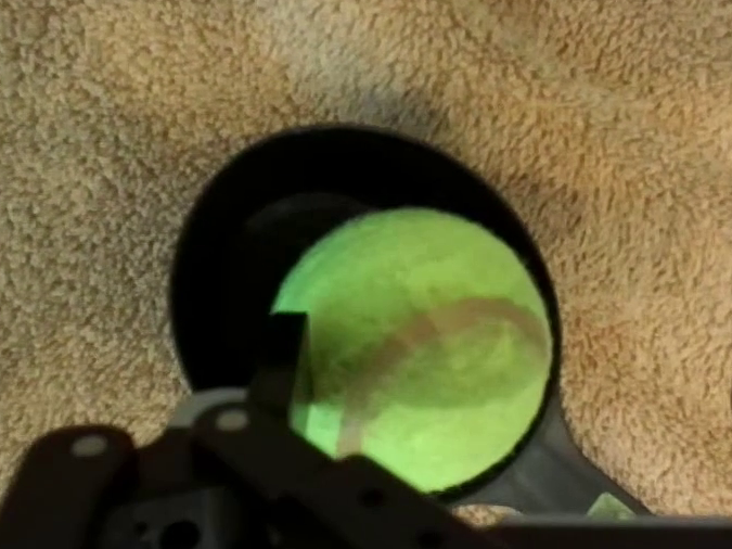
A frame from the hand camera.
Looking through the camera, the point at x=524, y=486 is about 18.6cm away.
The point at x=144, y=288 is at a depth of 20.2cm.
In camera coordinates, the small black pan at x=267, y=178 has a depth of 19.2cm.
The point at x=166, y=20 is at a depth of 20.1cm.
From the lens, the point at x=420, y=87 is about 21.2cm away.
